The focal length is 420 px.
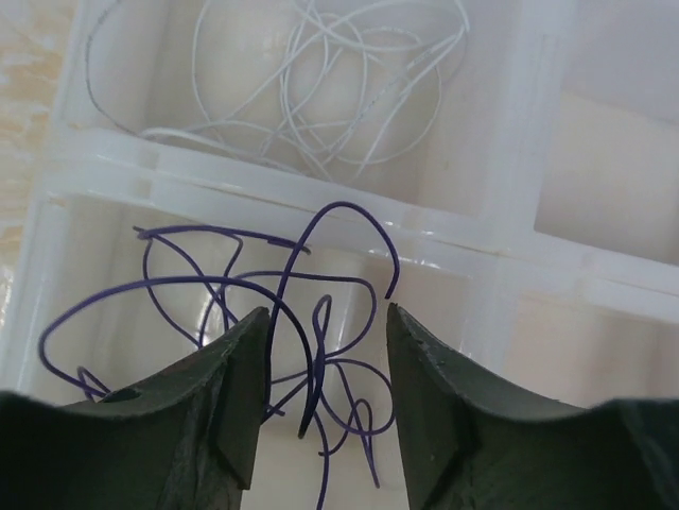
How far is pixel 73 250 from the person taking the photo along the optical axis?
163 millimetres

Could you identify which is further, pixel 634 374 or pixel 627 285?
pixel 634 374

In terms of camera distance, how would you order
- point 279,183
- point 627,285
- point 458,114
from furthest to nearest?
point 458,114
point 627,285
point 279,183

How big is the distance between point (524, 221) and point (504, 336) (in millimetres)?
42

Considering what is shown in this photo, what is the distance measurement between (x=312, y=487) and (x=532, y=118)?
0.200 m

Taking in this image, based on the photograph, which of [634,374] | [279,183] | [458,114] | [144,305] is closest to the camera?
[279,183]

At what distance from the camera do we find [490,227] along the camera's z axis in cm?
14.8

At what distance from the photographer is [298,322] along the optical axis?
21.3 cm

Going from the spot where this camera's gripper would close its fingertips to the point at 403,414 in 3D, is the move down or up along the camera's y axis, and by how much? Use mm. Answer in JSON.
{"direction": "down", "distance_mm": 23}

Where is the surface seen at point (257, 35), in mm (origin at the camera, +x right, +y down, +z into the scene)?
(-41, -112, 207)

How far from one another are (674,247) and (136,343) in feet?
1.019

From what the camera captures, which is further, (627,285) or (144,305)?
(144,305)

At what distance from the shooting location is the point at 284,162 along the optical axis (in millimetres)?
211

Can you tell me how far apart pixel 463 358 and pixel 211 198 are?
0.090m

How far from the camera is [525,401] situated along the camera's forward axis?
71 mm

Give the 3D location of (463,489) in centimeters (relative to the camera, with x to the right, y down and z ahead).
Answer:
(2.0, 3.7, 6.6)

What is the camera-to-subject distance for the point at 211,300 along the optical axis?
206 millimetres

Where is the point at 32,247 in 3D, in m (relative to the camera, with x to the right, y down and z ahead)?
(-0.121, -0.005, 0.162)

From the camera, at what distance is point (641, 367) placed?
0.246 metres

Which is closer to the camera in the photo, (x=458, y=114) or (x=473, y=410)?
(x=473, y=410)

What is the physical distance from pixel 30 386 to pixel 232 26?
0.602 ft

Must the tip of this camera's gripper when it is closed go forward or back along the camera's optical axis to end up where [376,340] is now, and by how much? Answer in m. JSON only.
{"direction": "forward", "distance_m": 0.071}

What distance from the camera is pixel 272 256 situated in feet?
0.691

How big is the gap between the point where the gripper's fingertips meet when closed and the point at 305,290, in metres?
0.066

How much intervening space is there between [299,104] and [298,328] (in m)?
0.114

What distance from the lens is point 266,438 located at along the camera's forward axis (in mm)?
212

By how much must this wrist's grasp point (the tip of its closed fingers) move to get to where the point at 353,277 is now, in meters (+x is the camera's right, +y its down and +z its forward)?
(0.011, -0.010, 0.068)
